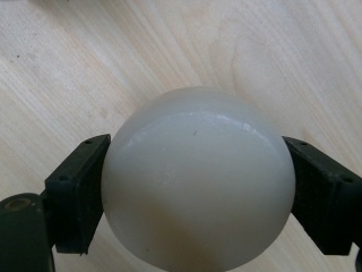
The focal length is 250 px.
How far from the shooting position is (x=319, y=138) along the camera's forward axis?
16.0 cm

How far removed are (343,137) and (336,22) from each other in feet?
0.228

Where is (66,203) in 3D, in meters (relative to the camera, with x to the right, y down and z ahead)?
(-0.031, 0.018, 0.065)

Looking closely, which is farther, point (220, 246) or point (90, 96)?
point (90, 96)

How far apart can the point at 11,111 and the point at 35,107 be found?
1.5 cm

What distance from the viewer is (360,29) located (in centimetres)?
14.4

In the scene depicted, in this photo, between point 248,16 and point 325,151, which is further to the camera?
point 325,151

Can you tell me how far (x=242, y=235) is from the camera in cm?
7.9

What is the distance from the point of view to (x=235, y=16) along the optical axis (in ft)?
0.454

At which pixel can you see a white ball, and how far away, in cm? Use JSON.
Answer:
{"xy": [198, 175], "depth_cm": 7.4}

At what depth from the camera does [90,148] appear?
0.084 metres

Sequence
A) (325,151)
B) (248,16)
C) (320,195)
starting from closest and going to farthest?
(320,195) < (248,16) < (325,151)

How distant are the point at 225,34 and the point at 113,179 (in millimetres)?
107

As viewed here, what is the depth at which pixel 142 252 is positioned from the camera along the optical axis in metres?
0.082

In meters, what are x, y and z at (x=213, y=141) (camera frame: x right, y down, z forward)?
(0.009, 0.001, 0.071)

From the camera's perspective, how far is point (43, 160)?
15.3cm

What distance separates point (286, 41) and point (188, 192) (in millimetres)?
115

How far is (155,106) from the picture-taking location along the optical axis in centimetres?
7.7
